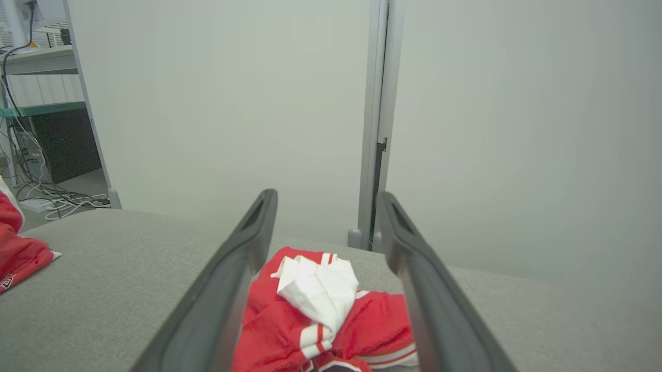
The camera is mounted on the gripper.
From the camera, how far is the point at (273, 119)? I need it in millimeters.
659 mm
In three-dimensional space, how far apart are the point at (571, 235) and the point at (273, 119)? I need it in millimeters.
748 mm
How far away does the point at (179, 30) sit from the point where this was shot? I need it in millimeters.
654 mm
